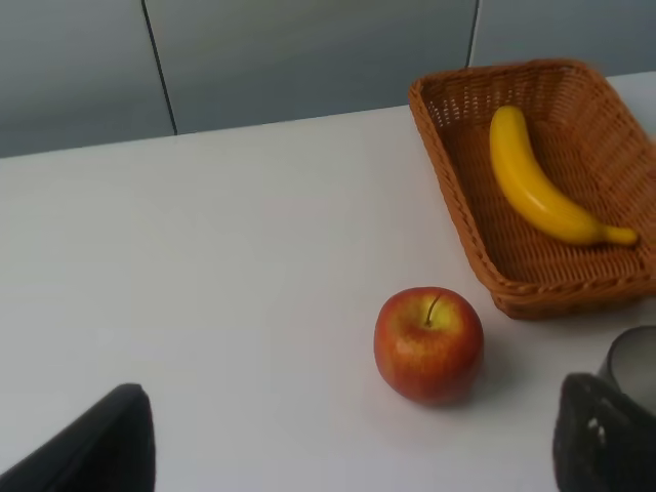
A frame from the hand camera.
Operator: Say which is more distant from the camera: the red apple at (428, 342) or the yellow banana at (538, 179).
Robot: the yellow banana
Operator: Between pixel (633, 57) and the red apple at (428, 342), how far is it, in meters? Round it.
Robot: 0.61 m
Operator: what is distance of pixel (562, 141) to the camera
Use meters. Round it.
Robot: 0.63 m
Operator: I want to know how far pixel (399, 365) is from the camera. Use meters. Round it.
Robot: 0.42 m
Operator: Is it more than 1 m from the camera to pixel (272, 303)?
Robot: no
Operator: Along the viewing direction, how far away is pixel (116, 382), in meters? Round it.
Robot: 0.47 m
